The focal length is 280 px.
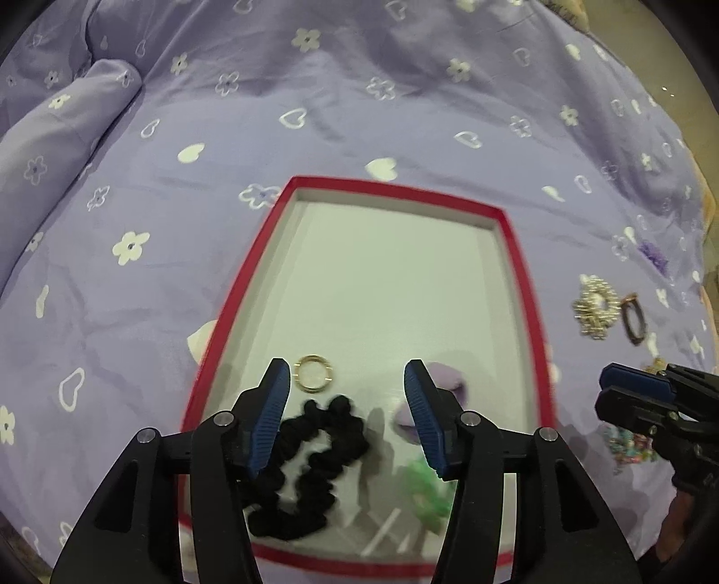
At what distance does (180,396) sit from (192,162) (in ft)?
0.890

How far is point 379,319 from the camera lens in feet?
0.630

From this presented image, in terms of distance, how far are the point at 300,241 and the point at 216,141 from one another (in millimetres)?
209

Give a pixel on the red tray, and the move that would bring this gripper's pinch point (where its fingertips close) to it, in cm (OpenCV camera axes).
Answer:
[251,278], offset (-6.7, -4.7, 5.8)

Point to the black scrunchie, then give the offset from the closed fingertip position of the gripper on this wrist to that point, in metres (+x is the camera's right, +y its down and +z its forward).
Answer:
[310,467], offset (-0.018, 0.052, -0.011)

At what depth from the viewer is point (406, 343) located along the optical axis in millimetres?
182

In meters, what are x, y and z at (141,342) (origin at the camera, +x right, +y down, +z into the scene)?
(-0.152, 0.035, 0.163)

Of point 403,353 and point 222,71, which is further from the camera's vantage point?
point 222,71

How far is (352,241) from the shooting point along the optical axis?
0.765ft

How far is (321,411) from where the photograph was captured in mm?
141

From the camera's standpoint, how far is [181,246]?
0.696 ft

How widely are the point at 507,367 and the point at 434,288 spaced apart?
0.084 m

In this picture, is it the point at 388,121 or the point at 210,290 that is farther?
the point at 388,121

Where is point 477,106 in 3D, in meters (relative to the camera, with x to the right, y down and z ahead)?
(0.208, -0.302, 0.331)

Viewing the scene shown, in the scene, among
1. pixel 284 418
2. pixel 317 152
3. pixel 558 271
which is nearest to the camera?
pixel 284 418

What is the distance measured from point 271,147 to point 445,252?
0.234 meters

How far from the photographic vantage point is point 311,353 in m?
0.175

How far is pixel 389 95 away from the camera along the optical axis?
32.6 centimetres

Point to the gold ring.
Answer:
[314,373]

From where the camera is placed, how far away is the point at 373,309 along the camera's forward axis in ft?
0.644

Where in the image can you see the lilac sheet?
(134, 314)
